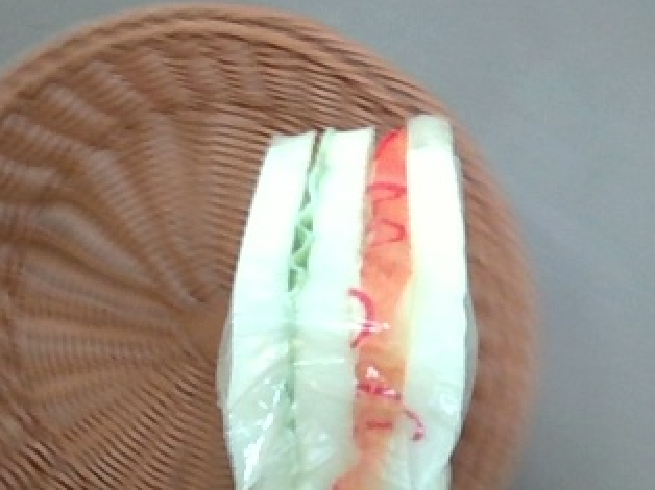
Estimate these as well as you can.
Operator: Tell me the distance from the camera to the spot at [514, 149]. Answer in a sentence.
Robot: The camera is 0.395 m from the spot at [514, 149].
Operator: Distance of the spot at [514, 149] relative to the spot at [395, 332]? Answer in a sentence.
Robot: They're about 0.267 m apart.
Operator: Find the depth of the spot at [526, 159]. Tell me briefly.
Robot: 0.394 m from the camera.
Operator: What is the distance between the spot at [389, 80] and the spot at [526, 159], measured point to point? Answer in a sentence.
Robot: My estimate is 0.089 m.
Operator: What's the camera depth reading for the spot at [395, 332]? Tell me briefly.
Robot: 0.147 m or so.
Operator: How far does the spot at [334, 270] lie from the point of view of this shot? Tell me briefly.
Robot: 0.156 m, roughly.
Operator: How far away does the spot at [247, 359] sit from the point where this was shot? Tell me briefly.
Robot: About 0.149 m from the camera.
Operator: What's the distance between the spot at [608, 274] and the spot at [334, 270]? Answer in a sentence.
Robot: The distance is about 0.270 m.
